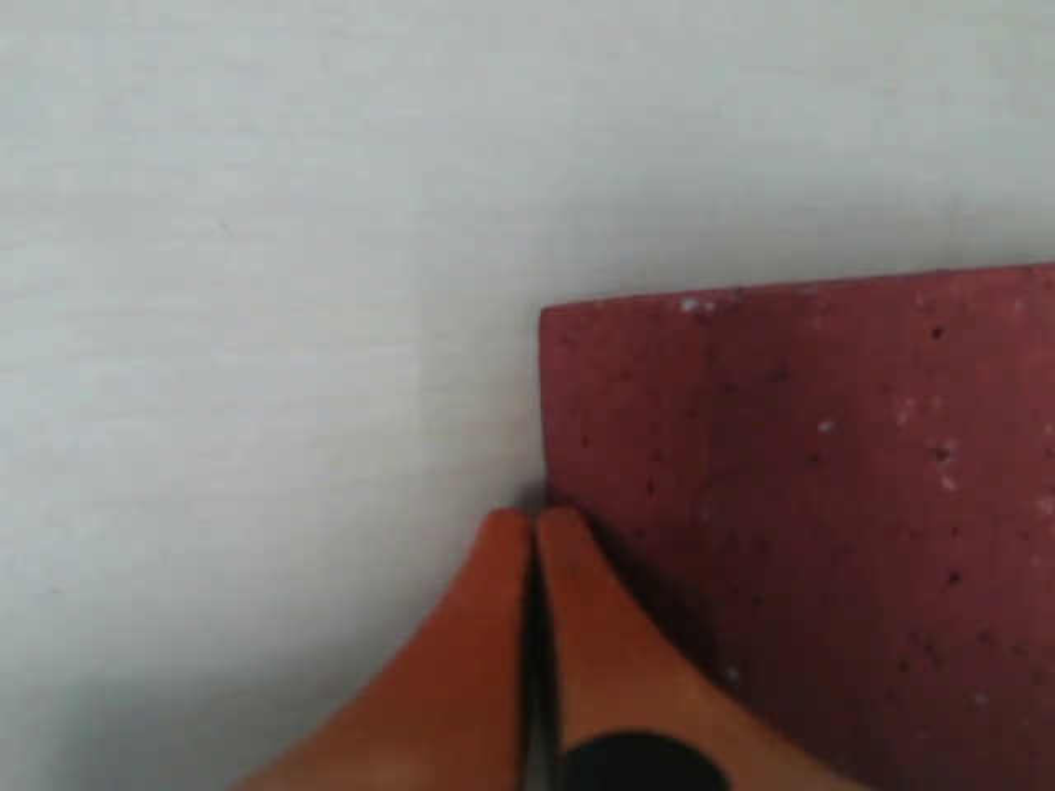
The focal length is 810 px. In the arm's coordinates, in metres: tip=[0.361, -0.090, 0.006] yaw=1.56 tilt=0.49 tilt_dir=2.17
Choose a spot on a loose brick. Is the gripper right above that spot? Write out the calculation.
Loose brick: pixel (825, 528)
Going straight down, the gripper lands at: (505, 551)
Error right in the picture ≈ 0.019 m
Error up in the picture ≈ 0.016 m
Picture right, in the arm's axes = (cos(yaw), sin(yaw)) = (cos(1.56), sin(1.56)) = (0.011, 1.000)
Picture up, in the arm's axes = (-sin(yaw), cos(yaw)) = (-1.000, 0.011)
Move = error right × picture right + error up × picture up = 0.019 × (0.011, 1.000) + 0.016 × (-1.000, 0.011) = (-0.016, 0.019) m
New position = tip + move = (0.361, -0.090) + (-0.016, 0.019) = (0.345, -0.071) m
Distance to move = √((-0.016)² + 0.019²) = 0.025 m
Lined up (within 0.02 m)? 0.025 ≥ 0.02, so no
